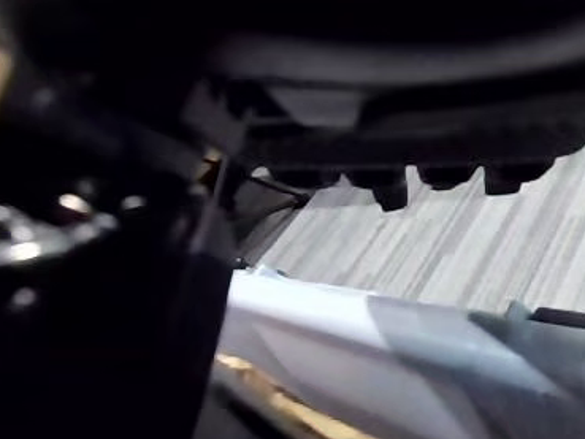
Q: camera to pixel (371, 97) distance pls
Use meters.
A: 0.061 m
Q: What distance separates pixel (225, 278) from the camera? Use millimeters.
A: 69 mm
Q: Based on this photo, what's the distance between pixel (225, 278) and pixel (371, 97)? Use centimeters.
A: 3.1 cm
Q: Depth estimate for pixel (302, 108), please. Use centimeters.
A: 6.5 cm
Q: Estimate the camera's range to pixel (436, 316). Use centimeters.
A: 11.7 cm
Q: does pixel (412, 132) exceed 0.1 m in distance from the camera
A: No
